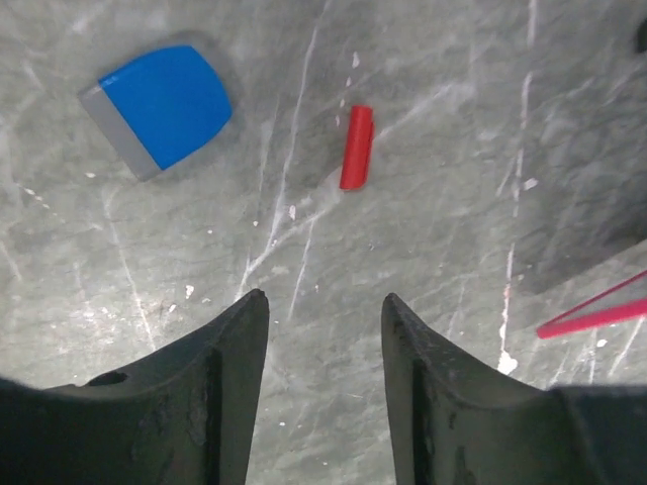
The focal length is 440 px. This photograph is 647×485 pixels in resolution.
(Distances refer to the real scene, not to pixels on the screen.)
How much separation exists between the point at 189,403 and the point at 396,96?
0.193 meters

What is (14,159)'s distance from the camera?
196 mm

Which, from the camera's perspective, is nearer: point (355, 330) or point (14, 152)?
point (14, 152)

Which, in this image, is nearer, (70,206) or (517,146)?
(70,206)

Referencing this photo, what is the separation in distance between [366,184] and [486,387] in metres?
0.175

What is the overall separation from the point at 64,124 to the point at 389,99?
6.03 inches

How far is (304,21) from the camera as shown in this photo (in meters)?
0.206

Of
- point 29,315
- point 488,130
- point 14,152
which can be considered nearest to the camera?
point 14,152

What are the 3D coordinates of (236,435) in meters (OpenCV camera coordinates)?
(-0.021, 0.046, 0.104)

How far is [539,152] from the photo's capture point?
25.2 centimetres

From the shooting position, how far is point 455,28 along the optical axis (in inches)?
8.74

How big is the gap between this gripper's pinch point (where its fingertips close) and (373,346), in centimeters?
12.6

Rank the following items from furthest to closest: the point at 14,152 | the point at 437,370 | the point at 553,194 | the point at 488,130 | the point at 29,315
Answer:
the point at 553,194 → the point at 488,130 → the point at 29,315 → the point at 14,152 → the point at 437,370

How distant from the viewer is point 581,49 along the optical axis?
9.45 inches

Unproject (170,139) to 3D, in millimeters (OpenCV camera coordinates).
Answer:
(-65, -44, 188)

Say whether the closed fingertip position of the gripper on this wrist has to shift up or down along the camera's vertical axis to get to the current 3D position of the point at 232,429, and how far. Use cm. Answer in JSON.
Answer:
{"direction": "down", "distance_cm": 2.4}

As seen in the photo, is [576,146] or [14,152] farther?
[576,146]

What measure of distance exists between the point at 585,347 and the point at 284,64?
279 millimetres

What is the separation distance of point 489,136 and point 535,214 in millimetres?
60

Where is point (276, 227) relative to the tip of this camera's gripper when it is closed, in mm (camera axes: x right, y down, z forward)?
(-25, -26, 81)

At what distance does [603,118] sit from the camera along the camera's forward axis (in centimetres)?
25.5

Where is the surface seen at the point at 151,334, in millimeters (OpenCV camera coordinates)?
(-90, 49, 232)

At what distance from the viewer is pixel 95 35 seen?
0.190m

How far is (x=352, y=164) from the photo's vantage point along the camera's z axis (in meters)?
0.221

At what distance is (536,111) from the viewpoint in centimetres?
24.5

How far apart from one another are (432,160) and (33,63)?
19.2 cm

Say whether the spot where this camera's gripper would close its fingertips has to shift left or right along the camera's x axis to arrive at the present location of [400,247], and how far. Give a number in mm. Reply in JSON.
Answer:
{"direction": "right", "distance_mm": 44}
